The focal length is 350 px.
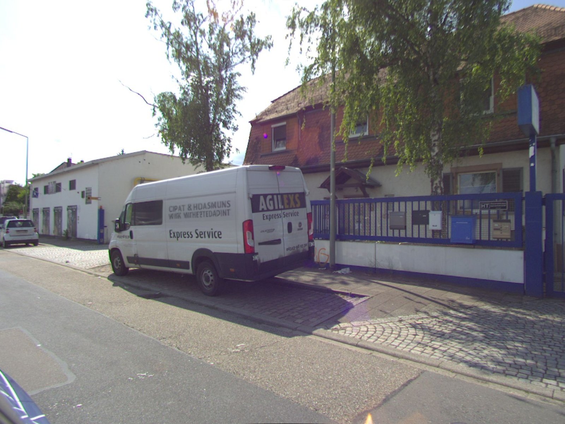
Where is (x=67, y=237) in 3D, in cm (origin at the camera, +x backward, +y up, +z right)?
(-2393, -169, -1439)

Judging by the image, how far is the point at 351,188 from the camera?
13.6 meters

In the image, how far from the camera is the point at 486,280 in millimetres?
6994

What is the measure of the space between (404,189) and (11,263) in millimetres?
14733

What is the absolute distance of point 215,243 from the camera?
687 centimetres

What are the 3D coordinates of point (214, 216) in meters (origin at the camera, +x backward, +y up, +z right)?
(-6.92, -0.08, -1.33)

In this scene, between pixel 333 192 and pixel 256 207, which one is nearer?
pixel 256 207

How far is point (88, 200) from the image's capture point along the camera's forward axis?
66.9 ft

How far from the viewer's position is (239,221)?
6.44 m

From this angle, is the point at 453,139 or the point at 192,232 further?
the point at 453,139

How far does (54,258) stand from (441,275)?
49.4 feet

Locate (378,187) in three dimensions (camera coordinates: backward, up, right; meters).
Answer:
(-13.48, 0.90, 3.70)

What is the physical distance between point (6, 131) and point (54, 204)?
30.9ft

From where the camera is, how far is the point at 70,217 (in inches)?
932

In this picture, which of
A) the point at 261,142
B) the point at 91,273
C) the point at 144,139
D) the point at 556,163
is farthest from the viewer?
the point at 261,142

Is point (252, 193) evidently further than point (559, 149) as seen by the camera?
No

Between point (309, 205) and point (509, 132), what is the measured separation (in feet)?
23.2

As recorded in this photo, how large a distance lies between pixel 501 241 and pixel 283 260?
431 centimetres

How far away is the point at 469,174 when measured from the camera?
453 inches

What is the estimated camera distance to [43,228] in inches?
1096

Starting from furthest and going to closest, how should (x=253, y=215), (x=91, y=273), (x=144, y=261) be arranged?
(x=91, y=273) > (x=144, y=261) > (x=253, y=215)

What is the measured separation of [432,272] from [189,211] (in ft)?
17.8

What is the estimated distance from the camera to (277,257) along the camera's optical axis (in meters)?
6.94
